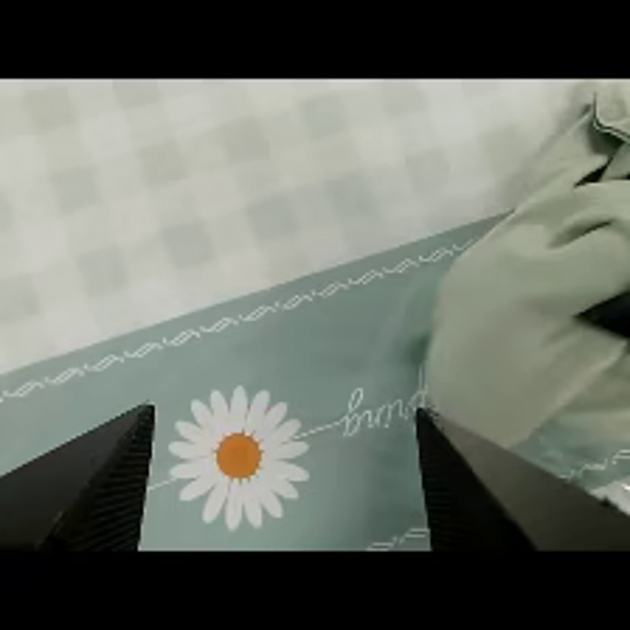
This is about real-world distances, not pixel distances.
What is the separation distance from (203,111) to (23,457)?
34.1 centimetres

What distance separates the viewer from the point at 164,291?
59.0 cm

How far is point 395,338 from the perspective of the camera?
1.994 ft

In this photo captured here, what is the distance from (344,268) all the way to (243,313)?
100 mm

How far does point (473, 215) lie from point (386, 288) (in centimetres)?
11.1

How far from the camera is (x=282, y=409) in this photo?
23.14 inches

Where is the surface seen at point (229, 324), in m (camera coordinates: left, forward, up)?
(0.056, 0.593, 0.001)

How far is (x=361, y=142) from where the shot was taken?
62.9 cm

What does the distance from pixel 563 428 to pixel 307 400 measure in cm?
23.1

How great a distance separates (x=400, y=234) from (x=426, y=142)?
9.4 centimetres

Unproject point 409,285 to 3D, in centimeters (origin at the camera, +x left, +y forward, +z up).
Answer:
(-10.6, 61.6, 3.7)

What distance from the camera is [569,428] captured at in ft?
1.982

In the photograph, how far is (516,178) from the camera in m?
0.641

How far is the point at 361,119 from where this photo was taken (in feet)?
2.071

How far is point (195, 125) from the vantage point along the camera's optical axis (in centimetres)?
61.3

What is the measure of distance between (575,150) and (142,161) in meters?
0.403

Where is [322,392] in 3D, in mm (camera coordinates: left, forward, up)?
(-25, 594, -58)

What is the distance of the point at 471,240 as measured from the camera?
0.627m
